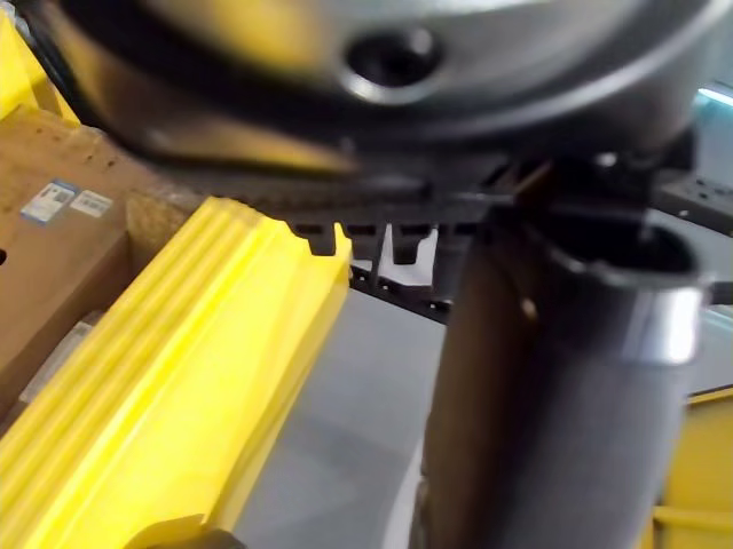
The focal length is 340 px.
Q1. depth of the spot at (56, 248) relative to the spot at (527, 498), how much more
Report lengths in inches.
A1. approximately 14.3 in

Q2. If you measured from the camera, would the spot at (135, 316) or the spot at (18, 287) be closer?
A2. the spot at (135, 316)

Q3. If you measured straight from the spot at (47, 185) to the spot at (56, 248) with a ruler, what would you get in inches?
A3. approximately 4.5 in

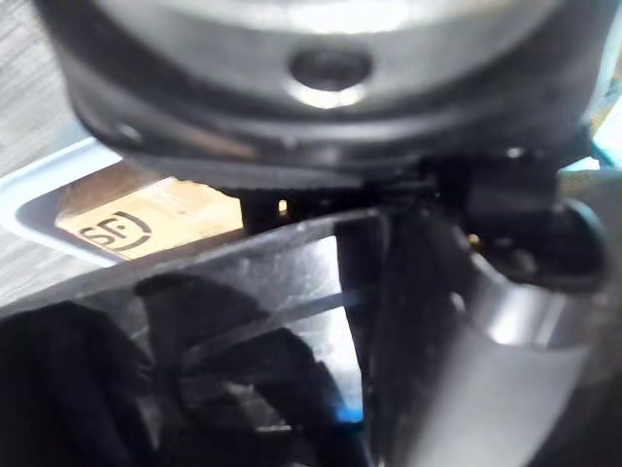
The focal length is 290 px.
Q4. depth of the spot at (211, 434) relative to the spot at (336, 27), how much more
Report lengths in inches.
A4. approximately 3.3 in

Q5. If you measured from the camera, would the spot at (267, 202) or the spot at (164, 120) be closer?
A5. the spot at (164, 120)

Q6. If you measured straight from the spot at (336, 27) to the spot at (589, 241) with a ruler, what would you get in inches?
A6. approximately 1.9 in

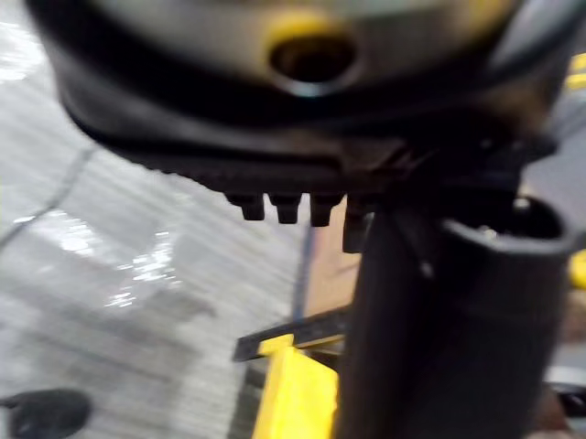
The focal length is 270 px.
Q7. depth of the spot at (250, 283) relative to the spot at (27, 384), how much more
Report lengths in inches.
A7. approximately 15.4 in

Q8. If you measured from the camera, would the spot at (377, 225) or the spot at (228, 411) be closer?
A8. the spot at (377, 225)

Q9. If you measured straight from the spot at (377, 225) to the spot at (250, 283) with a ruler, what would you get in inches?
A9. approximately 31.5 in

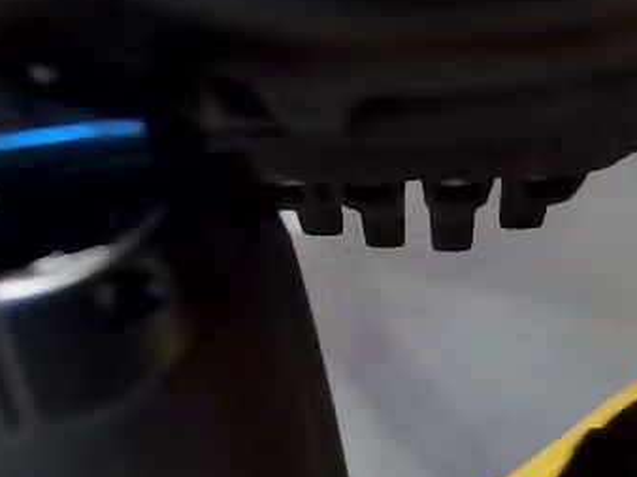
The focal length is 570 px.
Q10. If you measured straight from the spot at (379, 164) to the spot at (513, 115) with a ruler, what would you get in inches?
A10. approximately 0.6 in

